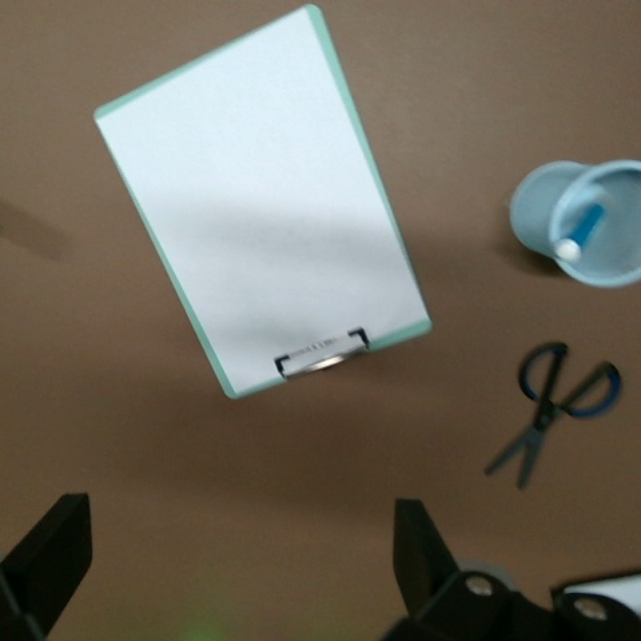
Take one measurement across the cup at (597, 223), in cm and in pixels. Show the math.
Real span ≈ 9.1 cm
Edge pixels: (595, 164), (600, 287)
Span in pixels = √((600 - 595)² + (287 - 164)²) = 123 px
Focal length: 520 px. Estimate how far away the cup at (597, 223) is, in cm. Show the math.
Distance = focal length × real span / span in pixels = 520 × 9.1 / 123 = 38.5 cm
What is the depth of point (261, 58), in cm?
44.8
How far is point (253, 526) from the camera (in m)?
0.596
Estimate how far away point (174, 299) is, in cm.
52.3
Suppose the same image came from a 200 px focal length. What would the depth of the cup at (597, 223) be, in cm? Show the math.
Distance = focal length × real span / span in pixels = 200 × 9.1 / 123 = 14.8 cm
